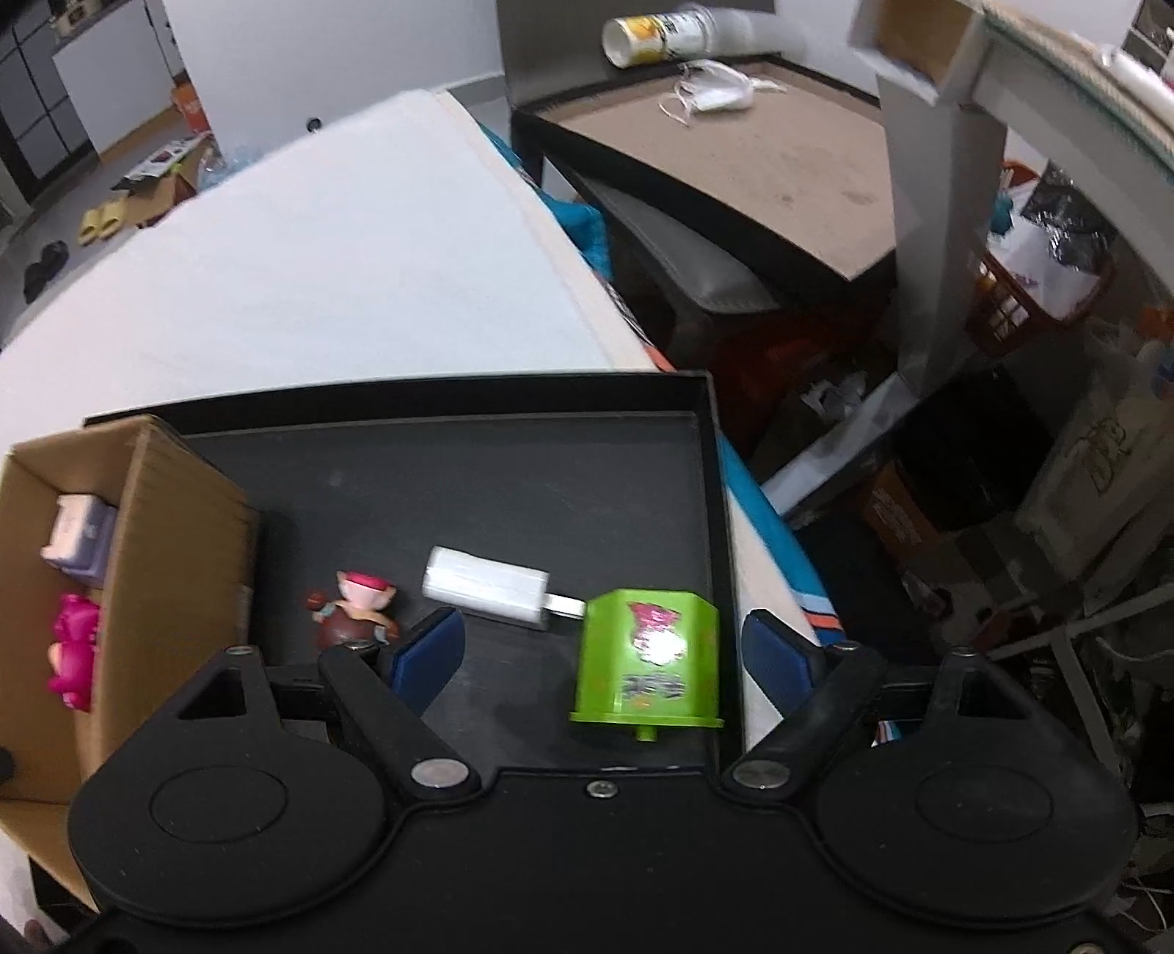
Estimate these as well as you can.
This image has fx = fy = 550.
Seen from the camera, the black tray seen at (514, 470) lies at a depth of 0.260 m.
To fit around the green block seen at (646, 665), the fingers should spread 0.052 m.
